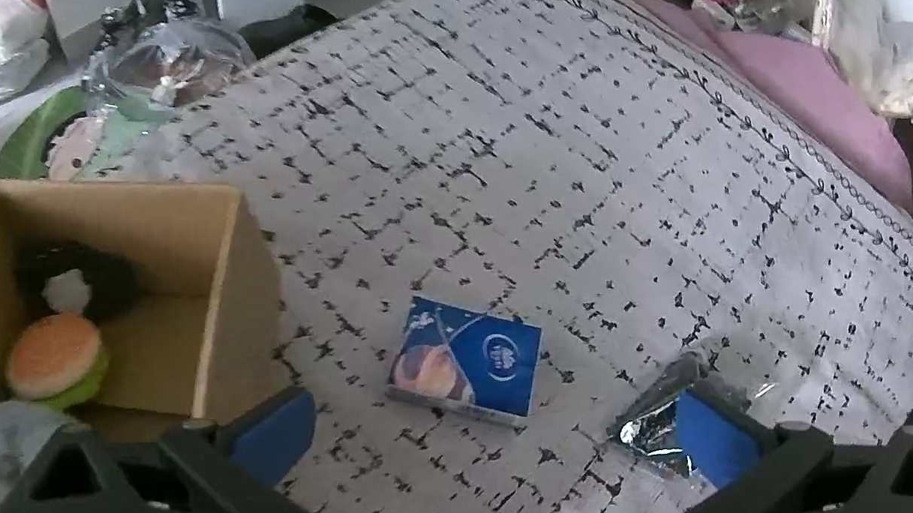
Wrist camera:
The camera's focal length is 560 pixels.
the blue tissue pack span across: 7 centimeters
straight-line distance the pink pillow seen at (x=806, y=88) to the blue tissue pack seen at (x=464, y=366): 46 centimeters
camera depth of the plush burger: 21 centimeters
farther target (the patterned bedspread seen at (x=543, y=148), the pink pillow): The pink pillow
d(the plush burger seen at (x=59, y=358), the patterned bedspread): 32 centimeters
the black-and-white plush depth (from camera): 23 centimeters
